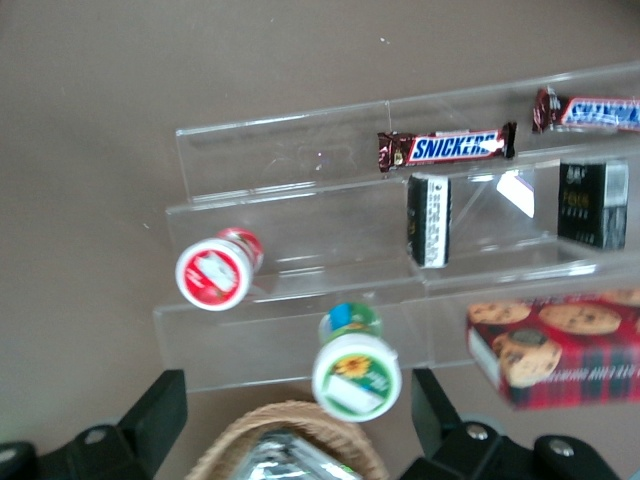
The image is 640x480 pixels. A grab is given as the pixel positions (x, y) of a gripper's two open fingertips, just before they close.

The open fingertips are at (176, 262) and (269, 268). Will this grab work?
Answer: Yes

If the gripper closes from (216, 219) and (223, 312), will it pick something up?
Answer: Yes

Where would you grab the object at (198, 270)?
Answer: [[218, 313], [219, 218]]

